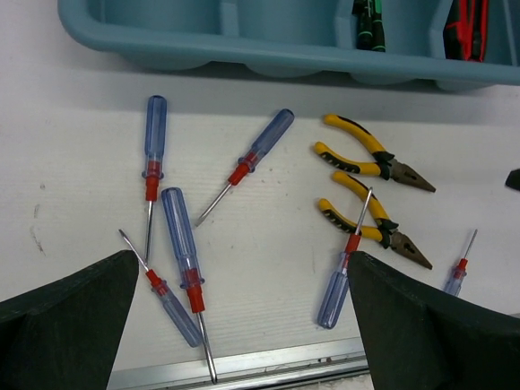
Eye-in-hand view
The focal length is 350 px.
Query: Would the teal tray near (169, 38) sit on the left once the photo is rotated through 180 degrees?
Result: no
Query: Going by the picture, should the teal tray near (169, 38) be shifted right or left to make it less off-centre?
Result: right
